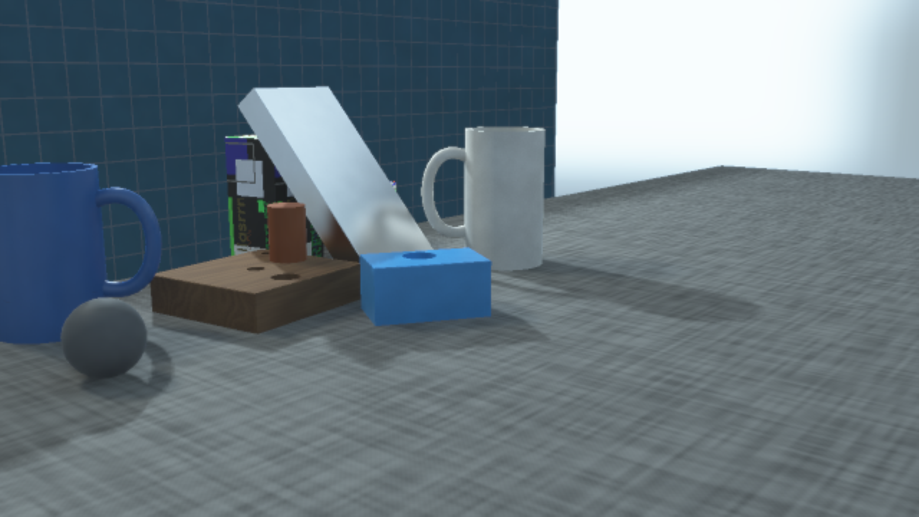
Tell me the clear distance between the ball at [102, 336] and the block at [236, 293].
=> 7.8 cm.
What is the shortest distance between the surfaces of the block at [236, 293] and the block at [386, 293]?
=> 1.5 cm.
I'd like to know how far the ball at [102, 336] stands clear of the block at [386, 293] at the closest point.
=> 14.4 cm.
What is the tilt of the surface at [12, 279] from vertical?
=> 0 deg.
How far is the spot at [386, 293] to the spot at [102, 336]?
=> 18.0 cm.
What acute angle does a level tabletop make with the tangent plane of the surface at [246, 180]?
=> 90 deg.
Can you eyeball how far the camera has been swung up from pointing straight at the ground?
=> 78 deg.
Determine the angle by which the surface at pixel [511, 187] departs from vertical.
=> 0 deg.
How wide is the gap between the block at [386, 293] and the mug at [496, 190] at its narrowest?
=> 9.9 cm.
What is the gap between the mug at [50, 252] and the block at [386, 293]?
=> 12.9 cm.
